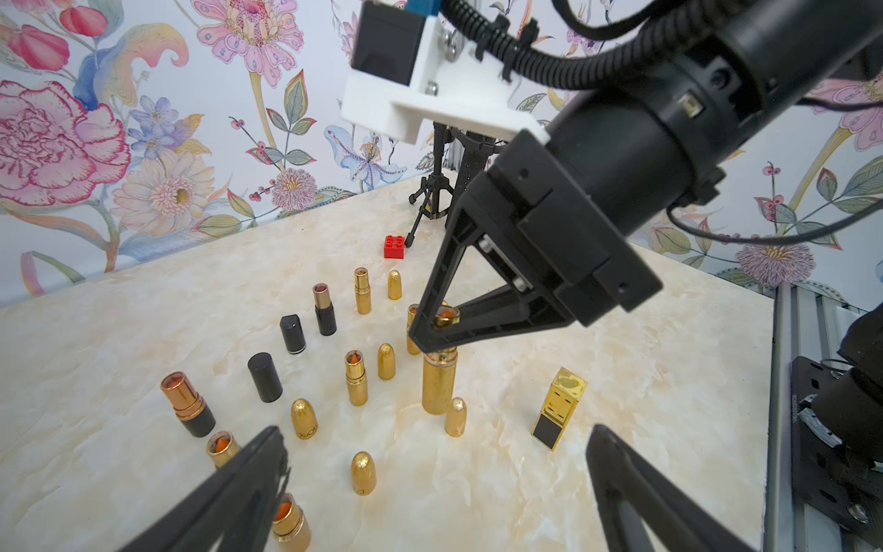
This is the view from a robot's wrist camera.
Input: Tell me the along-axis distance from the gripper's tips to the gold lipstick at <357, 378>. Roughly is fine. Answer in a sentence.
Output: Along the tool axis, the gold lipstick at <357, 378> sits beyond the tool tip by 15 centimeters.
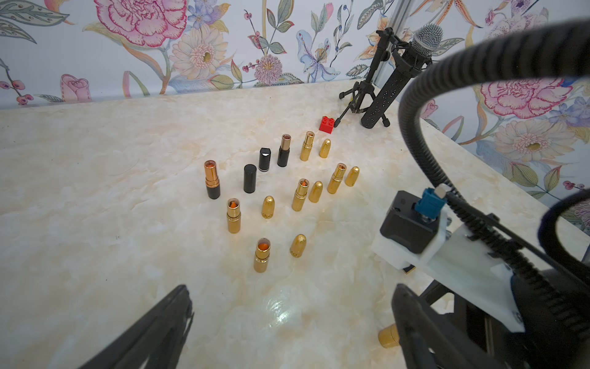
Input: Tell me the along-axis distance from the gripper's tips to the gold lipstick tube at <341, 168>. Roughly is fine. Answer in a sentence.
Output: Along the tool axis, the gold lipstick tube at <341, 168> sits beyond the tool tip by 27 centimeters.
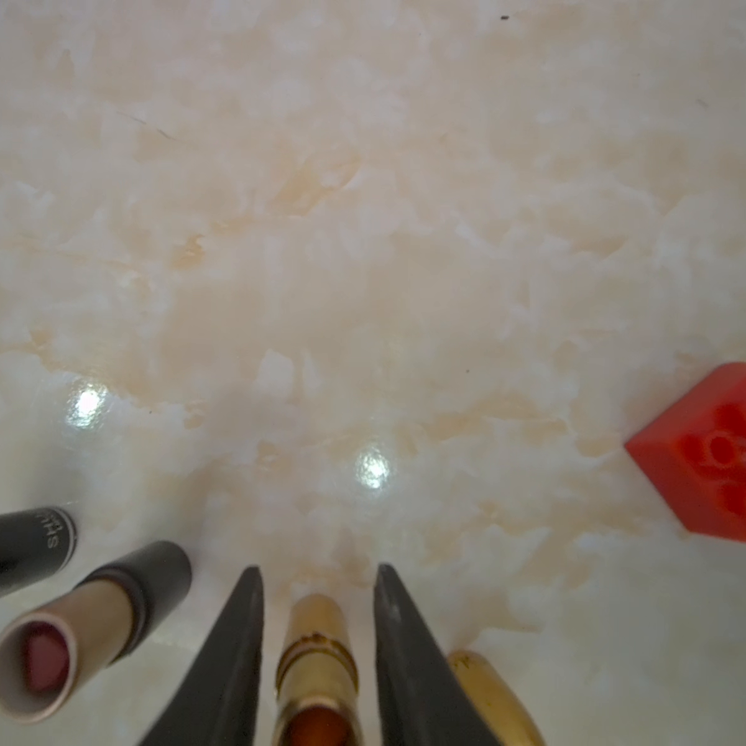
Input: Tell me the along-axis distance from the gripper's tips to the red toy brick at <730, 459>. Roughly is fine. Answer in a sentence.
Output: Along the tool axis, the red toy brick at <730, 459> sits beyond the tool tip by 3 centimeters.
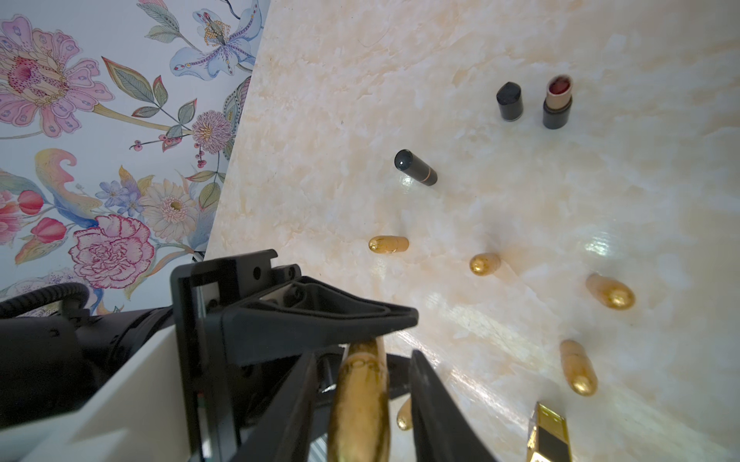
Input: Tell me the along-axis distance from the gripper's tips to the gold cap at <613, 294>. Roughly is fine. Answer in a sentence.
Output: Along the tool axis, the gold cap at <613, 294> sits beyond the tool tip by 7 centimeters.
